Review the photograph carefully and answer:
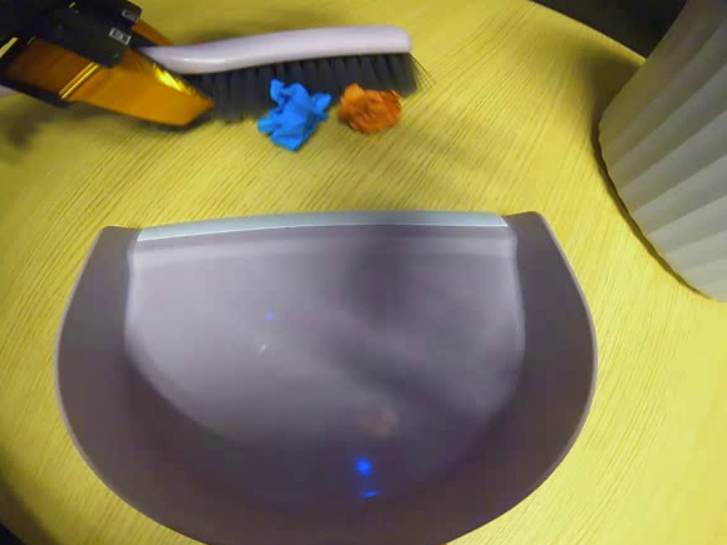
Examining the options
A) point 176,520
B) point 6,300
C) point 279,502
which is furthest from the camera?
point 6,300

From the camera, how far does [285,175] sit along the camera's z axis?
8.76 inches

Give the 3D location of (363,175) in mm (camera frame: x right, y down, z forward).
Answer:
(1, -65, 230)

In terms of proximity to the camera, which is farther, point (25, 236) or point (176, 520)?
point (25, 236)

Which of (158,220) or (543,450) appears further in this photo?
(158,220)

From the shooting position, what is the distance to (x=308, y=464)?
147 millimetres

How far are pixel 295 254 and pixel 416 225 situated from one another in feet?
0.192

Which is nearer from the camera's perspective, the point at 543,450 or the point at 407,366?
the point at 543,450

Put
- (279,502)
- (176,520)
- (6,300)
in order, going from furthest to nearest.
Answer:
(6,300), (279,502), (176,520)

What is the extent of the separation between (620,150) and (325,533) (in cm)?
29.5

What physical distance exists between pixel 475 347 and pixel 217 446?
12.5 cm

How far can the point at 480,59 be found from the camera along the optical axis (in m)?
0.289

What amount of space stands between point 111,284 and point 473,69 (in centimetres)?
30.8

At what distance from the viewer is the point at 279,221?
7.35 inches

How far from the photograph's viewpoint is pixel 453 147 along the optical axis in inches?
9.71

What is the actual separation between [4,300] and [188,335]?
6.02 inches

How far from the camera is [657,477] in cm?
18.0

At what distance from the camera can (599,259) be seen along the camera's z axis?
227mm

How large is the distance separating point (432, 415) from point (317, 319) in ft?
0.229

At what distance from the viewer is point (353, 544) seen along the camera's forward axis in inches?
3.75

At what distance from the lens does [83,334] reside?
5.36 inches

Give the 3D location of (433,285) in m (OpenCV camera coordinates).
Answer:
(0.033, 0.006, 0.185)

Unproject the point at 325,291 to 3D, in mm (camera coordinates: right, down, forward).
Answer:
(-17, 10, 181)
